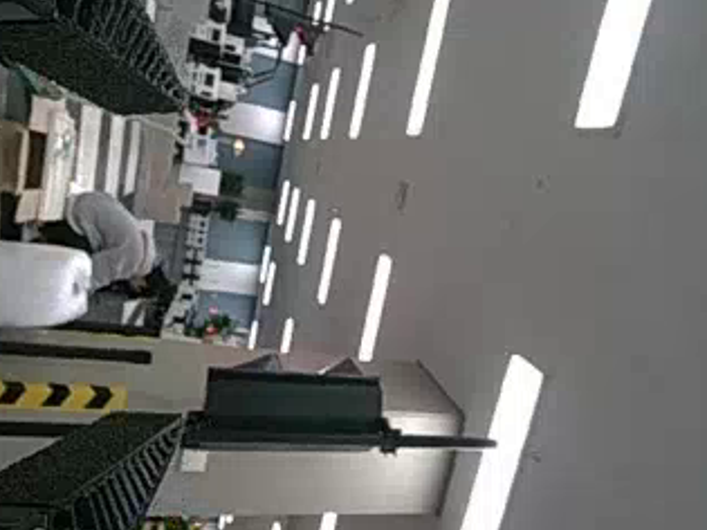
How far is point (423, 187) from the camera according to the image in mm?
4175

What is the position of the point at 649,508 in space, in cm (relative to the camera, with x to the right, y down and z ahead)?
(104.2, 85.8, 166.3)

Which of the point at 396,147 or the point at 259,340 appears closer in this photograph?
the point at 396,147

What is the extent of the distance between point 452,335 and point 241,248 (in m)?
10.278

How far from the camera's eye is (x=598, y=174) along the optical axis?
2.154 m

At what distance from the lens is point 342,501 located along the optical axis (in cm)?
285.1

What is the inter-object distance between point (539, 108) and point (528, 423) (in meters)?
1.692

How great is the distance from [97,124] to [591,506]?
4.552 metres

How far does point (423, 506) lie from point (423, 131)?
3.036 metres

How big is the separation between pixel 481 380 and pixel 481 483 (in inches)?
22.02

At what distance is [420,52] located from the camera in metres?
4.785

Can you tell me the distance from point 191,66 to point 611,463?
845.0 cm

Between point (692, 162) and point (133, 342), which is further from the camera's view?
point (133, 342)

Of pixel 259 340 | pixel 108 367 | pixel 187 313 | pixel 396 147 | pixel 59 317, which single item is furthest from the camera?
pixel 259 340

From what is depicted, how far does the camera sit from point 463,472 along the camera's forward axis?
283.7 cm

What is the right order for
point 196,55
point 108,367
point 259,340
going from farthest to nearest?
point 259,340, point 196,55, point 108,367

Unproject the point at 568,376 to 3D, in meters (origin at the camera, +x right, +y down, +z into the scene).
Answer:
(0.967, 0.499, 2.144)

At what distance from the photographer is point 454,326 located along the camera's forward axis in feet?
10.688

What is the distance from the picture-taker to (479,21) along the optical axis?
361.0 cm

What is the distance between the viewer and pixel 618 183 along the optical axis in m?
2.026

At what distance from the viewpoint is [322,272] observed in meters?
7.336

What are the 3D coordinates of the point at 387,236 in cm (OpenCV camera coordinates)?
(34.1, -28.1, 487.8)

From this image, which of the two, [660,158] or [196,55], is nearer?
[660,158]
